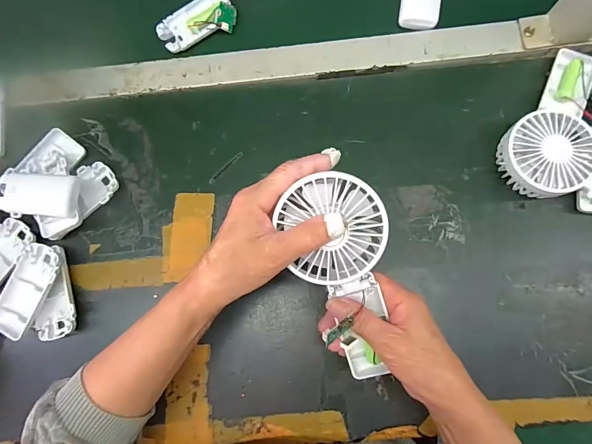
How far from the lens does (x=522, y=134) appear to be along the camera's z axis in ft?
1.20

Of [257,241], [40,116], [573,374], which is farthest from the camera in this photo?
[40,116]

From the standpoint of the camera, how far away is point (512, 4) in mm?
517

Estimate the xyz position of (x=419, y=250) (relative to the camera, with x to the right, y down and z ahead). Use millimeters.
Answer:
(134, 31, 388)

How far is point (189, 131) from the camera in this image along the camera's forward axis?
0.42 metres

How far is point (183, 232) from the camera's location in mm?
402

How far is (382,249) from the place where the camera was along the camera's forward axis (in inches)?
10.89

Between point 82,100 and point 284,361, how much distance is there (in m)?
0.38

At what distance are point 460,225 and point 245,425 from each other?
1.009 ft

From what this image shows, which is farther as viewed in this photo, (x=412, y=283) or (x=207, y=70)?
(x=207, y=70)

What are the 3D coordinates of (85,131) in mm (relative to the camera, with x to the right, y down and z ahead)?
(-250, -107, 424)

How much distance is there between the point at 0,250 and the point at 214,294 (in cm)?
30.0

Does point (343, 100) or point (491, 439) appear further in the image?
point (343, 100)

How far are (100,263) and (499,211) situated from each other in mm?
441

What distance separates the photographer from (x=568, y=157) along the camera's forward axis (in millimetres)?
353

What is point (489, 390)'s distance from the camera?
1.162ft

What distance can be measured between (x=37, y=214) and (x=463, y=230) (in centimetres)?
46.7

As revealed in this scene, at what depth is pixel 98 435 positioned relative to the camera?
27.9 centimetres

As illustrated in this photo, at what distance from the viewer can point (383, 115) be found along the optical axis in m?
0.41

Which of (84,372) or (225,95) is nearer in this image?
(84,372)

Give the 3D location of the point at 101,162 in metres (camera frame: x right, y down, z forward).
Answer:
(-0.219, -0.067, 0.402)

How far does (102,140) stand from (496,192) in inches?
18.08

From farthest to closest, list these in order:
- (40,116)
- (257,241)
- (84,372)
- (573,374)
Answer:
(40,116)
(573,374)
(84,372)
(257,241)
